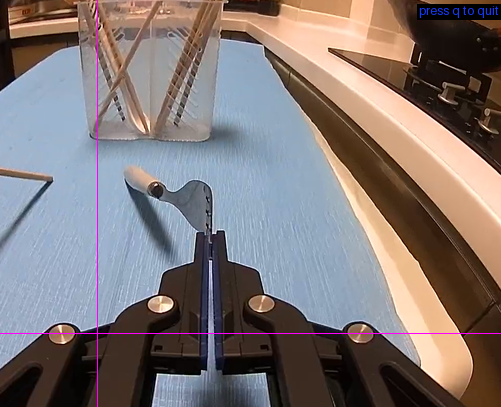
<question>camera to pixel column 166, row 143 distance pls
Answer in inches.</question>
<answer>13.0</answer>
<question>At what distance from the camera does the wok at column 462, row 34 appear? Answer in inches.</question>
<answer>15.2</answer>
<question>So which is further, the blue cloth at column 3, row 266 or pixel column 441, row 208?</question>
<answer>pixel column 441, row 208</answer>
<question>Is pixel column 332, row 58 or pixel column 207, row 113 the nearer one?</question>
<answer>pixel column 207, row 113</answer>
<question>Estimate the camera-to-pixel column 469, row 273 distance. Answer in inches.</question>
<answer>9.5</answer>
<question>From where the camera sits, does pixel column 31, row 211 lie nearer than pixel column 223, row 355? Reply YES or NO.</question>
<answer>NO</answer>
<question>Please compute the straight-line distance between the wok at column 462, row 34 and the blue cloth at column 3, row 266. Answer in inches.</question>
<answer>26.0</answer>
